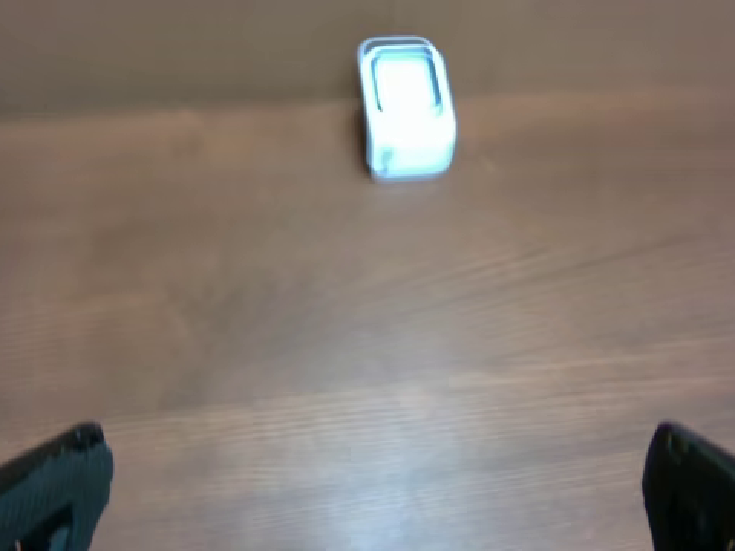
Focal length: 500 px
For this image, determine the depth of pixel (426, 46).
54.1 centimetres
Tell me: pixel (313, 510) or pixel (504, 285), which is nearer the camera?
Pixel (313, 510)
As seen in the photo, which lies farther from the camera: pixel (78, 238) or pixel (343, 98)?
Pixel (343, 98)
In three-dimensional space, how far apart are pixel (78, 238) and pixel (426, 46)?
41.2 centimetres
Could you estimate how far pixel (565, 358) is from the camera?
45.3 centimetres
How far apart are pixel (313, 510) and pixel (504, 285) in real space, point to point?
27.0 centimetres
